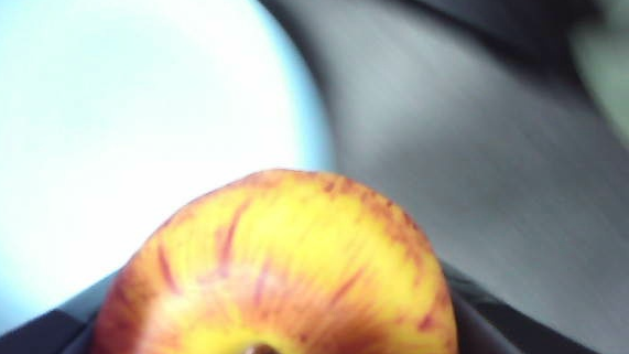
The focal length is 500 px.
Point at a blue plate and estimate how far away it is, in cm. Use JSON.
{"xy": [90, 116], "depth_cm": 23.4}
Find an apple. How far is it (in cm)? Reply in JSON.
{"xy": [277, 307], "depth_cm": 7.9}
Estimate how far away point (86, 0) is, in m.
0.23
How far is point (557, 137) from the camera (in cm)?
20.6
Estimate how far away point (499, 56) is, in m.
0.21
